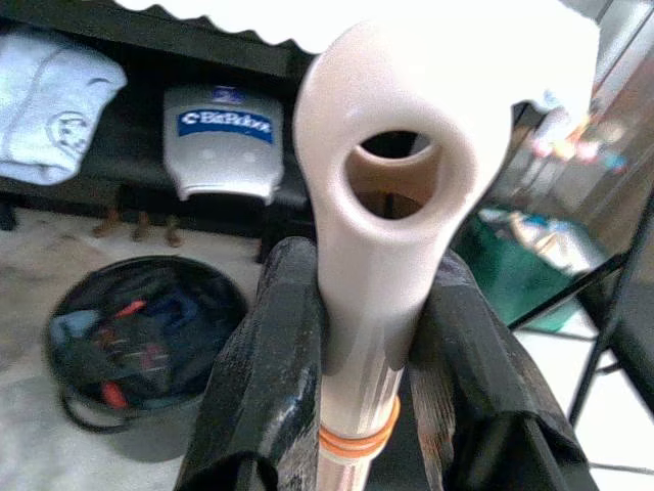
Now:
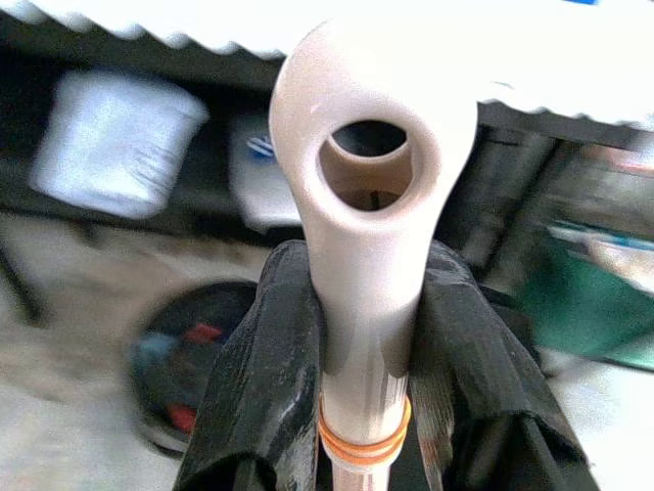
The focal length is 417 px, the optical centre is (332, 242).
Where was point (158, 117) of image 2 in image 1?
[78, 81]
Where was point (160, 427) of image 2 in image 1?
[85, 403]
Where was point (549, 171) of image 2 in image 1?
hidden
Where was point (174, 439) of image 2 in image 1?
[97, 414]
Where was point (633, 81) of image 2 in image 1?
[539, 65]
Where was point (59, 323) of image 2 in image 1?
out of view
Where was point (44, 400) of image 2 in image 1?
out of view
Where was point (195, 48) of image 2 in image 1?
[115, 7]
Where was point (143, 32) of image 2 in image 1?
out of view
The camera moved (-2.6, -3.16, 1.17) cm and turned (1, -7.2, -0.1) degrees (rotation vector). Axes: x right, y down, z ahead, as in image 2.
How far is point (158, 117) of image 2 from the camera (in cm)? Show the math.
Same point in image 1: (78, 81)
Lens distortion: small
Without the rotation = (78, 81) rotated by (-1, 7.2, 0.1) degrees = (147, 99)
Parallax in y = 99 - 117 = -18 px
Pixels from centre = 99 - 242 = -143 px
Depth = (focal length · move down - pixels from centre · move ahead) / parallax = (417 · (-3.16) - (-143) · 1.17) / (-18) = (-1317.72 - (-167.31)) / (-18) = -1150.41 / (-18) = 63.9 cm
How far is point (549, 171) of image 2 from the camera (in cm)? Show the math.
Same point in image 1: hidden, so can't triangulate
Estimated depth ≈ 81.5 cm
